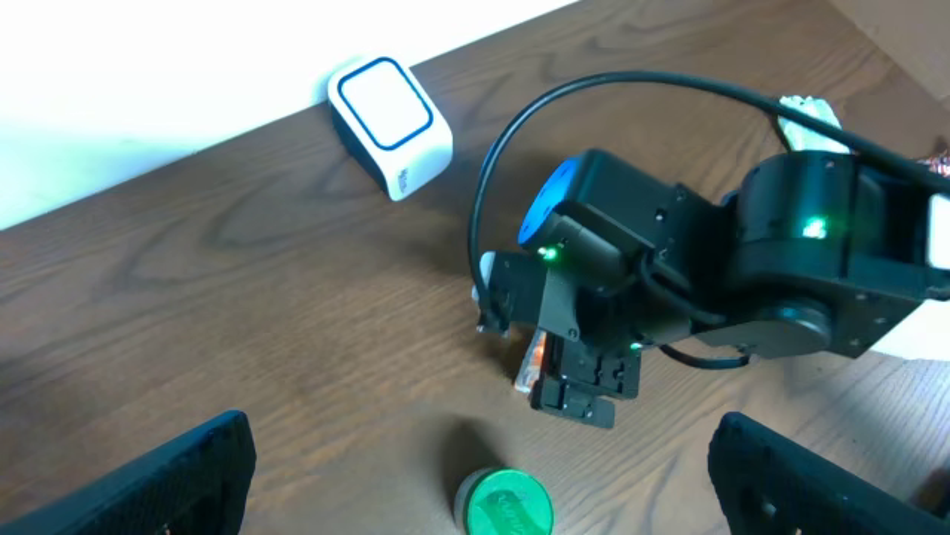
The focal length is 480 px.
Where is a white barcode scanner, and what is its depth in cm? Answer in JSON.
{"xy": [391, 125], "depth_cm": 48.0}
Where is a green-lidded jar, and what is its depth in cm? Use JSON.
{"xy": [502, 500], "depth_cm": 35.8}
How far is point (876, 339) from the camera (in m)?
0.202
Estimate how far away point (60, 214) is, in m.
0.463
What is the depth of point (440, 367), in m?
0.470
